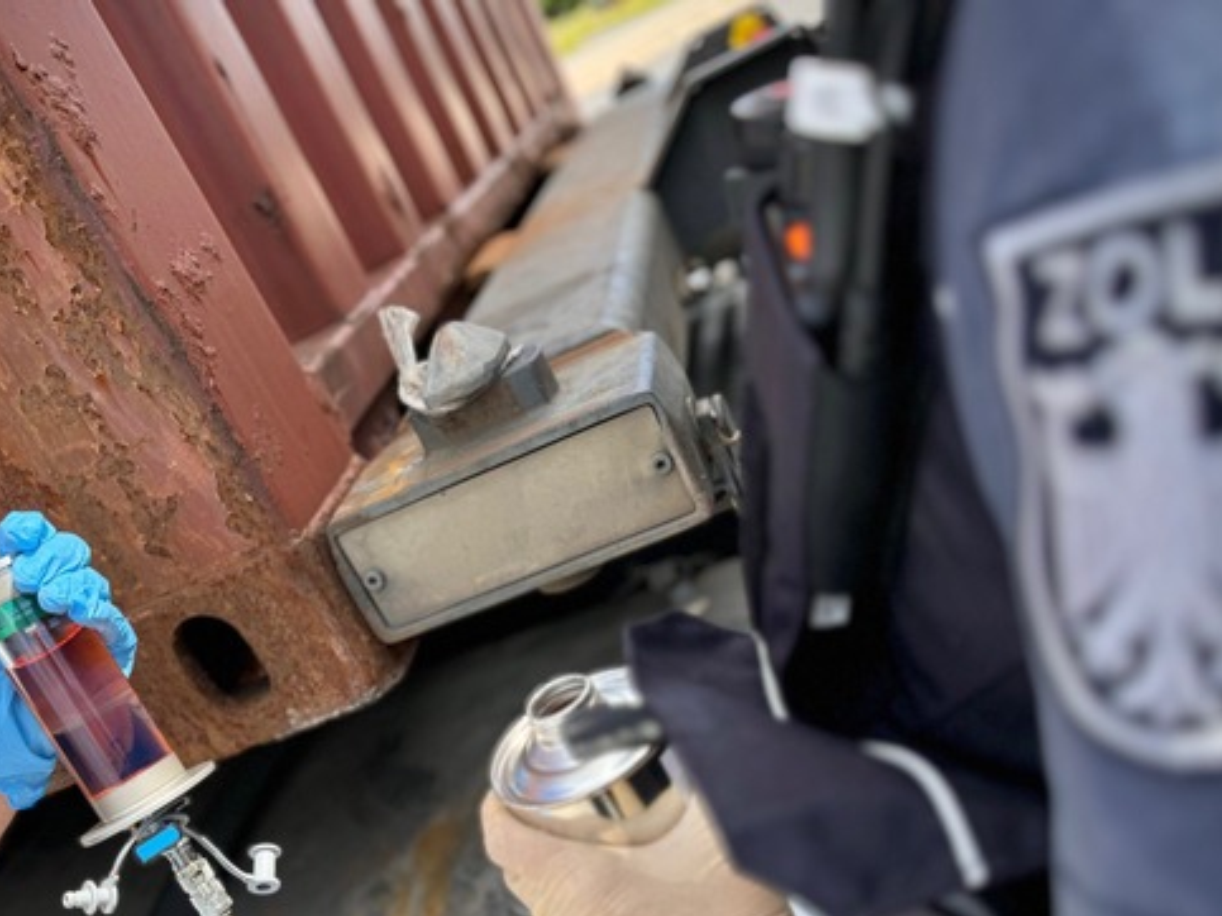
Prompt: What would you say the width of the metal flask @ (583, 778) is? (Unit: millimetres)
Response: 79 mm

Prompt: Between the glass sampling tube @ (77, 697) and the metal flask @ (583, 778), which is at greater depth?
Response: The glass sampling tube

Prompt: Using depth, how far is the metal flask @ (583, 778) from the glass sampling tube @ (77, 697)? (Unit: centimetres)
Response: 26.5 cm

